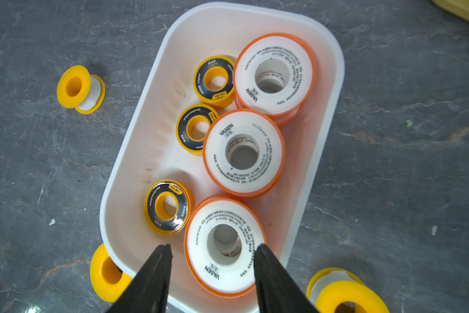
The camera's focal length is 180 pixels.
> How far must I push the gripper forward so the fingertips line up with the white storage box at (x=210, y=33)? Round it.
6 inches
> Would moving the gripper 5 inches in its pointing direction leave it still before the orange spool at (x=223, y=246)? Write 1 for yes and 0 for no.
0
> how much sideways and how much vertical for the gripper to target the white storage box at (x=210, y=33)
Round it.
left: 0 inches, then up: 4 inches
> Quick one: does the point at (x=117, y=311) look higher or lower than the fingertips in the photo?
lower
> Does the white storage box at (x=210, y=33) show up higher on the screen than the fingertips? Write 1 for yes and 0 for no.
1
